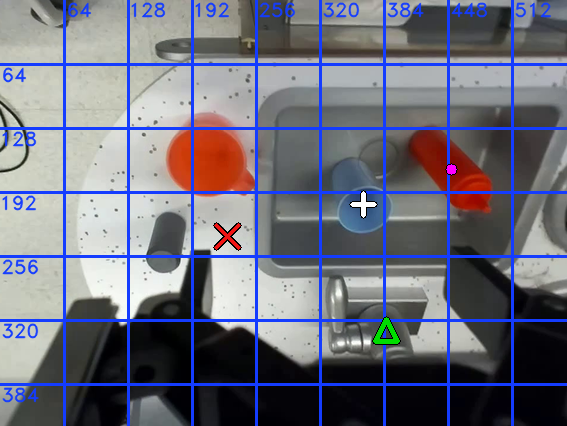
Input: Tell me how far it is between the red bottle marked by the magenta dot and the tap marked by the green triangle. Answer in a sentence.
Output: The red bottle marked by the magenta dot and the tap marked by the green triangle are 0.156 m apart.
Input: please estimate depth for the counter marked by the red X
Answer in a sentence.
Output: Seen from the camera, the counter marked by the red X lies at a depth of 0.397 m.
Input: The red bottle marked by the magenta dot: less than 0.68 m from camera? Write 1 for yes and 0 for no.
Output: 1
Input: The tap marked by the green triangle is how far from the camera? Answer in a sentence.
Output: Seen from the camera, the tap marked by the green triangle lies at a depth of 0.407 m.
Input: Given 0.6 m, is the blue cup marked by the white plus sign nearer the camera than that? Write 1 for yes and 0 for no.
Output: 1
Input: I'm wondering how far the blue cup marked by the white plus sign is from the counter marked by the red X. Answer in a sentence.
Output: The vector from the counter marked by the red X to the blue cup marked by the white plus sign has a length of 0.127 m.
